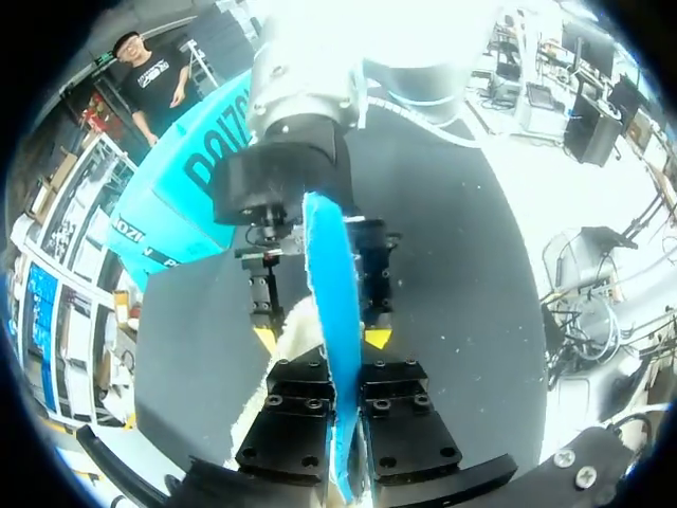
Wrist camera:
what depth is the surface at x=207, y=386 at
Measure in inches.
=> About 8.9 in.
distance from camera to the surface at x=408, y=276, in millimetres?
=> Estimated at 252 mm.
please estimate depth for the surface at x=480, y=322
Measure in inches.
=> 7.6 in or so.
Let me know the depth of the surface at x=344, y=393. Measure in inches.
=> The camera is 3.1 in from the surface at x=344, y=393.
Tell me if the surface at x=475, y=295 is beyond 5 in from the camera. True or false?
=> true
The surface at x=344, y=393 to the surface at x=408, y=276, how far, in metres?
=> Roughly 0.193 m in a straight line.
